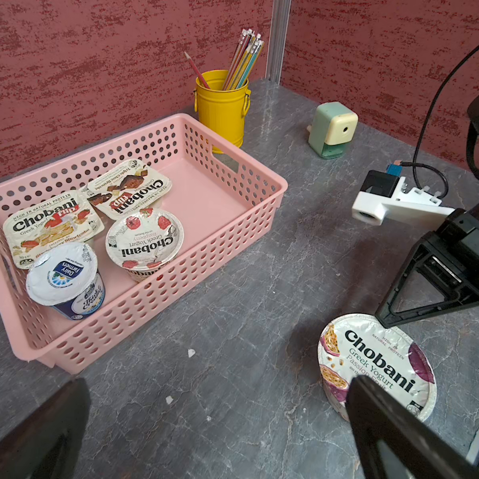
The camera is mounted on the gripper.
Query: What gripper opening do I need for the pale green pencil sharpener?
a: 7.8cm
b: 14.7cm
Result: a: 7.8cm
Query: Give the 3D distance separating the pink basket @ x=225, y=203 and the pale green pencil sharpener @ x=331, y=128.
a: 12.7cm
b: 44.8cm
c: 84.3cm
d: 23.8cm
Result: d: 23.8cm
